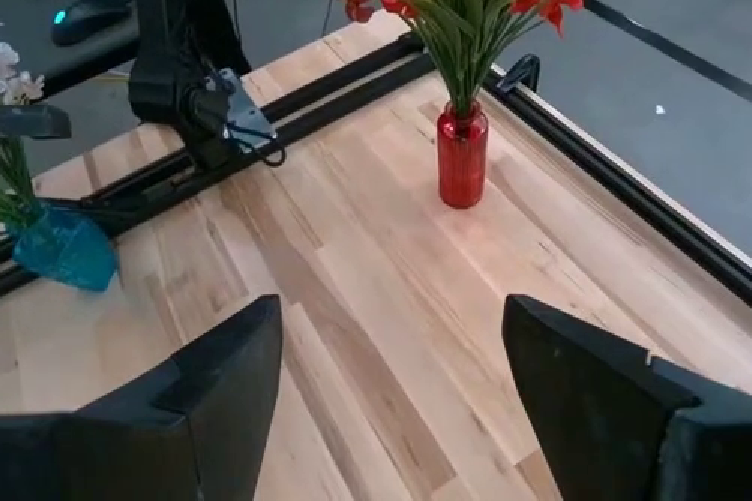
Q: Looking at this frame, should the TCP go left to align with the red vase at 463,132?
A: no
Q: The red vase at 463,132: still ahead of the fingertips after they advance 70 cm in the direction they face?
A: no
